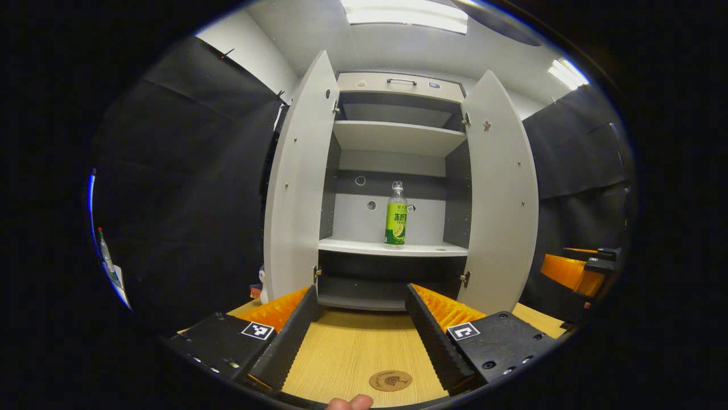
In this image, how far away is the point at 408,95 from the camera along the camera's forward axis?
0.531 metres

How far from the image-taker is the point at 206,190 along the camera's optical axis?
609mm

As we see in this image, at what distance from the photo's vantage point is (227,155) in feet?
2.328

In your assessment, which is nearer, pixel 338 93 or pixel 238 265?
pixel 338 93

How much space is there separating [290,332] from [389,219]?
1.491 ft

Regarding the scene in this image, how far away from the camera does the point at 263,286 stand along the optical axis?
527 mm

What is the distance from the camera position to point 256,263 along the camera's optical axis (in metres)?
0.922

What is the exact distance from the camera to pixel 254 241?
92.6 centimetres

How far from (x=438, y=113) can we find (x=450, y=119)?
0.201 ft

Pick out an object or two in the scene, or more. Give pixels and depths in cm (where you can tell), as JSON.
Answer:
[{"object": "wooden table", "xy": [352, 348]}, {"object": "round brown coaster", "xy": [389, 380]}, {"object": "clear bottle", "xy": [396, 216]}, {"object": "grey cabinet", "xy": [392, 247], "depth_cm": 51.8}]

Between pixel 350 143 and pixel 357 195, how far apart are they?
0.245 metres

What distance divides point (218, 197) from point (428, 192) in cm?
99.0

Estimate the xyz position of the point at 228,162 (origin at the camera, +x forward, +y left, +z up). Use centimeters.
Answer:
(72.4, 69.5, 26.5)

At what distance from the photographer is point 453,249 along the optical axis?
51.2cm

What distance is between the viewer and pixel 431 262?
0.705 m

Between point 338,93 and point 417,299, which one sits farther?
point 338,93

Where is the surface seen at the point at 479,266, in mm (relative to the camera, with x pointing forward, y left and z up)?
(395, -317, -182)

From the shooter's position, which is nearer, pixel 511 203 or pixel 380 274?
pixel 511 203
